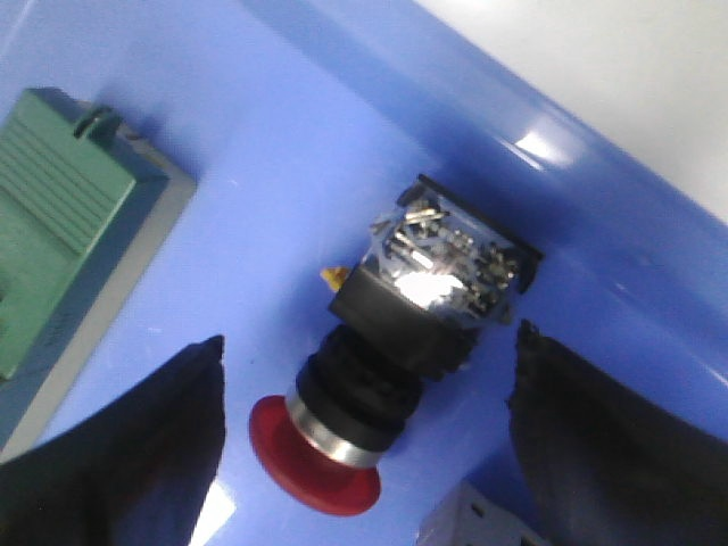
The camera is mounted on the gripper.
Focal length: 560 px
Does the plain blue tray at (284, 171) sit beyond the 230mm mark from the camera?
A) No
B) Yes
A) No
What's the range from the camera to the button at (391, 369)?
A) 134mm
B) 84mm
A) 134mm
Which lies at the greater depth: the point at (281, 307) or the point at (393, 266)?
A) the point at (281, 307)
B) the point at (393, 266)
A) the point at (281, 307)
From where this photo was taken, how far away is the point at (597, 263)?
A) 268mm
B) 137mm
B) 137mm
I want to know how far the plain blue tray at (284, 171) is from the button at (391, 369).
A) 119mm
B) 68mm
B) 68mm
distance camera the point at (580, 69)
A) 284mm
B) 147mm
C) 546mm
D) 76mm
B) 147mm
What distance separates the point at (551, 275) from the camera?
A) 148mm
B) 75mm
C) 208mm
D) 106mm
A) 148mm
